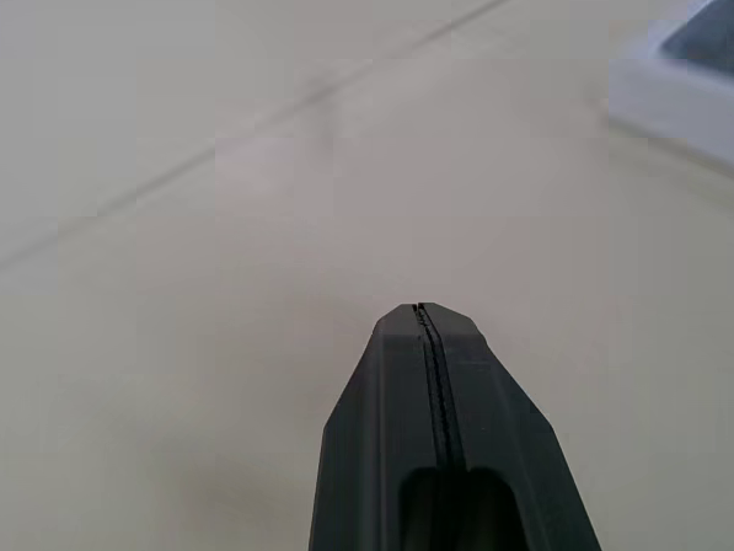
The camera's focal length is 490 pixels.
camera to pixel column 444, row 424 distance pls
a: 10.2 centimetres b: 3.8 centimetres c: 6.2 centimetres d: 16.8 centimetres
c
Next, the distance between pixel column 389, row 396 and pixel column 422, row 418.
0.5 centimetres.
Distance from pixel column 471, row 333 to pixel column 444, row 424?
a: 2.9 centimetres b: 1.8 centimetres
b
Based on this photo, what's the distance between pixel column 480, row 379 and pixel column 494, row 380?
0.2 centimetres.
